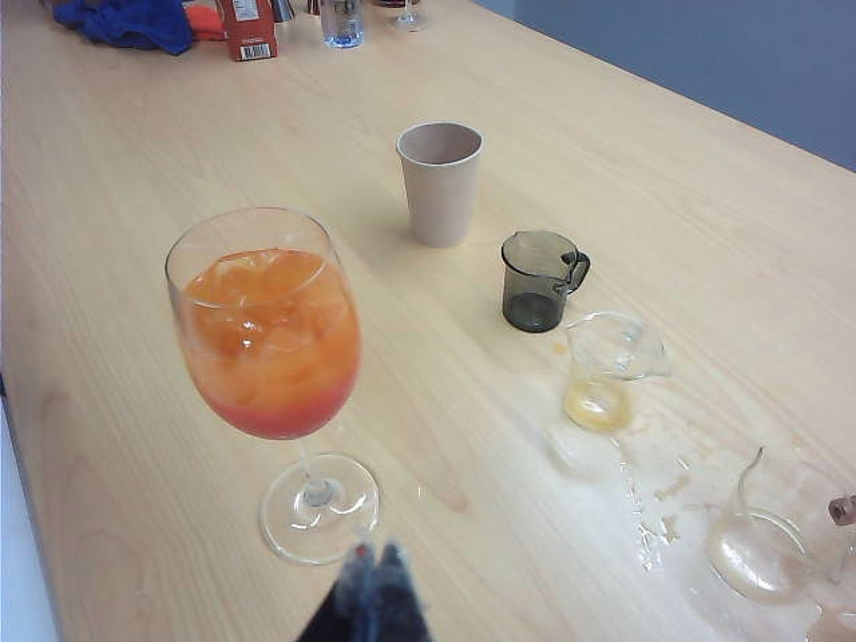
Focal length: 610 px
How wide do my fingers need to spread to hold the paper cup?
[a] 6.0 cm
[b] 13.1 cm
[a]
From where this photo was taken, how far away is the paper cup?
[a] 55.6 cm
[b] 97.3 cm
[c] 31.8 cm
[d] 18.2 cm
[a]
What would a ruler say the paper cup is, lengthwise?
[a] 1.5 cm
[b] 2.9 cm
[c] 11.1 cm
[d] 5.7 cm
[c]
